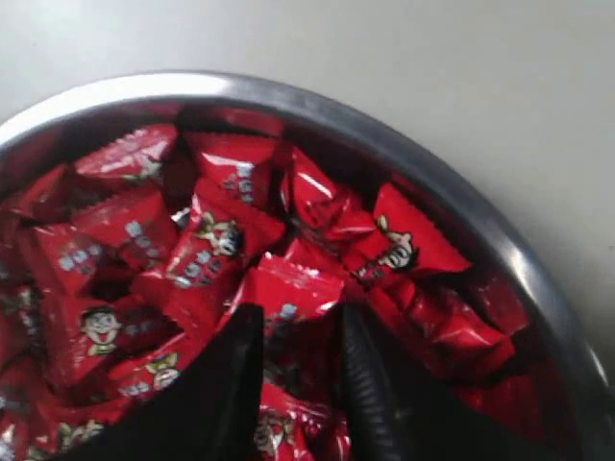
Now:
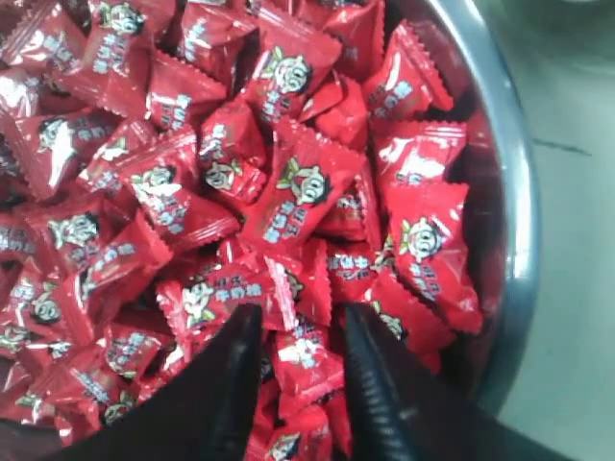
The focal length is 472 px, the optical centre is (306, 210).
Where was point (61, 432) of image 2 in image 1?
out of view
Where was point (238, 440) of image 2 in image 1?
on the gripper
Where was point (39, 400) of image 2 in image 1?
out of view
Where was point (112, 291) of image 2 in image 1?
out of view
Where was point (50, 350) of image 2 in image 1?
out of view
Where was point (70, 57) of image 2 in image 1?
[149, 245]
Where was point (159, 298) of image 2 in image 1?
out of view
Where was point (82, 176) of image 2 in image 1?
[118, 373]
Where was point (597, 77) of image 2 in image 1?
out of view
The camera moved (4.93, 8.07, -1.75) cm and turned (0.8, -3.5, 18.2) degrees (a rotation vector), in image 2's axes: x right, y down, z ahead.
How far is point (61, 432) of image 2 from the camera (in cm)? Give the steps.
Match in image 1: out of view, so can't triangulate
Depth by eye ≈ 18.4 cm
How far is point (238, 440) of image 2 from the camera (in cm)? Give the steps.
Match in image 1: it moves with the camera, so can't triangulate
Depth by eye ≈ 8.7 cm
